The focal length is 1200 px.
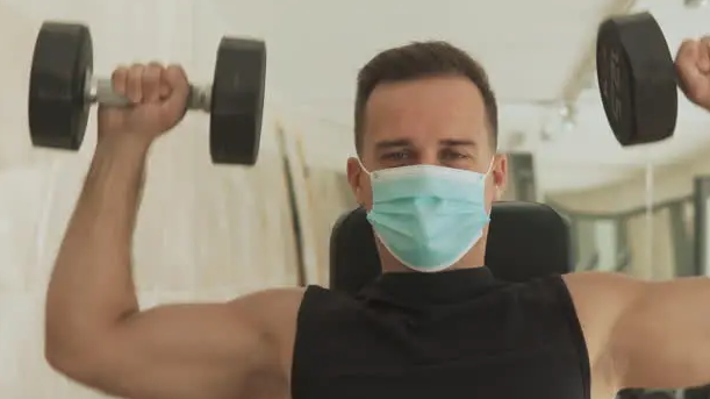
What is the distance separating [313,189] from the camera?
156 inches

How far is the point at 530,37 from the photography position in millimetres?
4171

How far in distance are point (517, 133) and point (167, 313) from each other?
3111 mm

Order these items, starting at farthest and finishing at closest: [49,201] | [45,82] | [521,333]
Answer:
[49,201]
[45,82]
[521,333]

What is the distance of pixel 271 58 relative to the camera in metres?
4.30

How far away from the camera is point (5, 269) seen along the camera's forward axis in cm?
221

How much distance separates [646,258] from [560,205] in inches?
14.2

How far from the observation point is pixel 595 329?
1.09 m

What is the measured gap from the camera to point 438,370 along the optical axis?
3.40 feet

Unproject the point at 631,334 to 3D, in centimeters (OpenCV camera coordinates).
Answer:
(26, 13, 111)

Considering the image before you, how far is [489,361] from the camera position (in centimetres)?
104

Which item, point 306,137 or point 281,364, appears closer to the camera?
point 281,364

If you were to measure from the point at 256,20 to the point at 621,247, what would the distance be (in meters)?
1.48

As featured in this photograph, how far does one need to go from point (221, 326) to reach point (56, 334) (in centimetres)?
15

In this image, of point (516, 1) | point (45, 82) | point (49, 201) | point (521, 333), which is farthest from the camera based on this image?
point (516, 1)

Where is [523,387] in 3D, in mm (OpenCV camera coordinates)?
(146, 163, 1029)

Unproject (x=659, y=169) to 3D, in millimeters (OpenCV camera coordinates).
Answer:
(1084, -108, 4190)

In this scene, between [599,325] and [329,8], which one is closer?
[599,325]

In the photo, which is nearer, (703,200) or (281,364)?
(281,364)

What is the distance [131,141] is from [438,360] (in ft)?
1.33

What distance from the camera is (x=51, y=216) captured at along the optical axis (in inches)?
97.3

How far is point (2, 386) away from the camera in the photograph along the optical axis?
2.22 metres

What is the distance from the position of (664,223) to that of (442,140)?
3.20m
